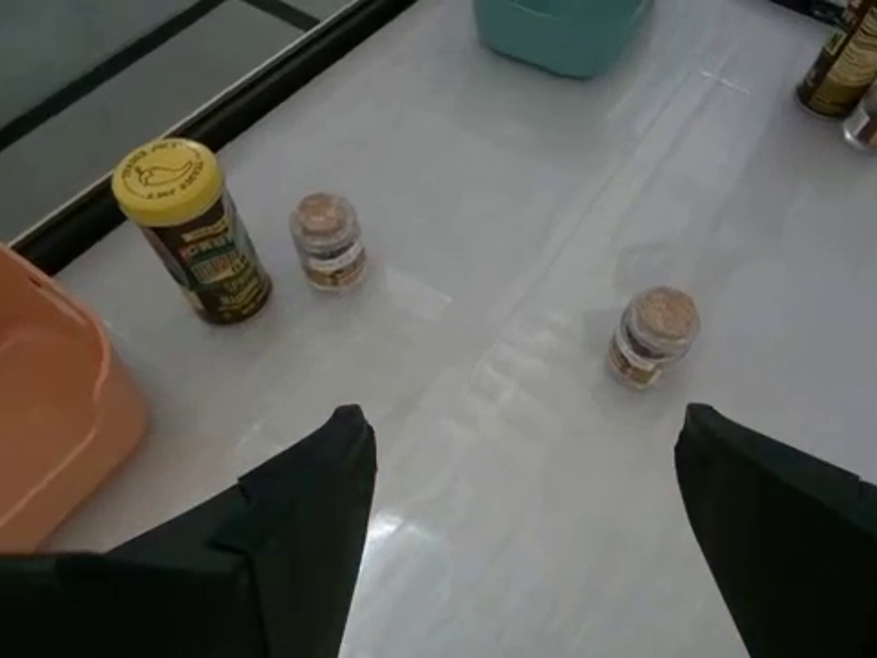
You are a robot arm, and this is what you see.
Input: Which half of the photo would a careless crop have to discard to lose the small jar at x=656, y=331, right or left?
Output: Right
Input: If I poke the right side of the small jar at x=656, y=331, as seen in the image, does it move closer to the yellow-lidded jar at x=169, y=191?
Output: Yes
